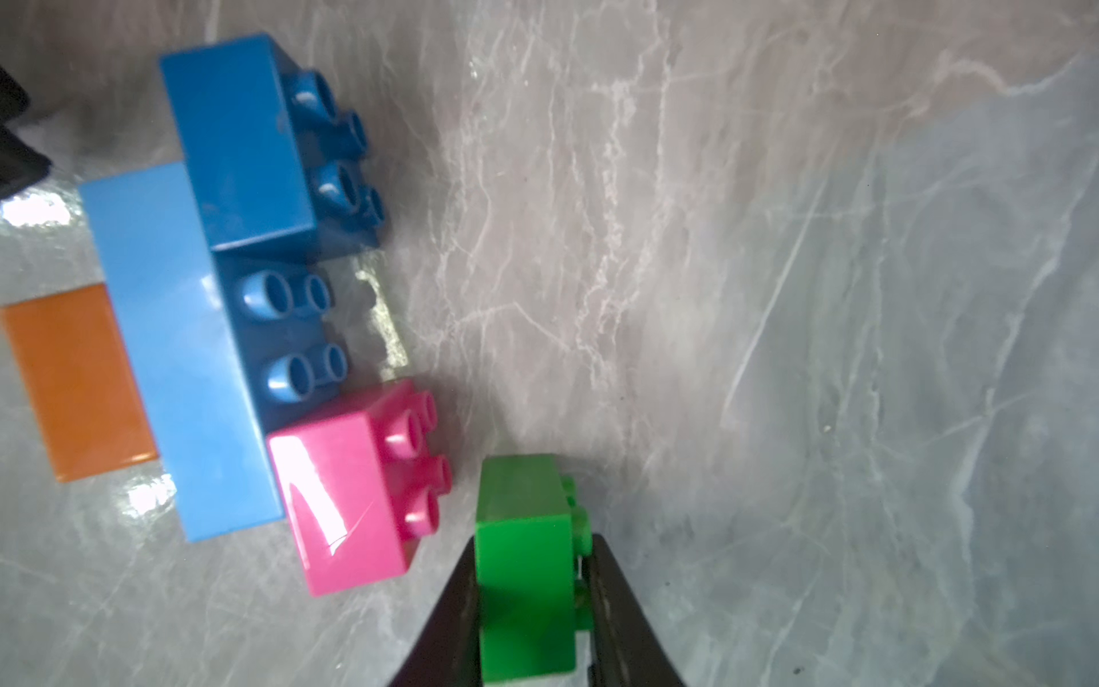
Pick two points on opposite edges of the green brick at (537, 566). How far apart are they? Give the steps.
Actual size ≈ 2.0 cm
Edge pixels: (476, 569), (575, 565)
Size in the image = sqrt((575 - 476)^2 + (569 - 565)^2) = 99 px
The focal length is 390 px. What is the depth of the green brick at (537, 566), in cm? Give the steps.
Depth = focal length * actual size / size in the image = 390 * 2.0 / 99 = 7.9 cm
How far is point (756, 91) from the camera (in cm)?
10.2
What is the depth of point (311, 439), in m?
0.074
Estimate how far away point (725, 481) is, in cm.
11.1
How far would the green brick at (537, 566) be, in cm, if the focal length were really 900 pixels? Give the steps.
Depth = focal length * actual size / size in the image = 900 * 2.0 / 99 = 18.2 cm
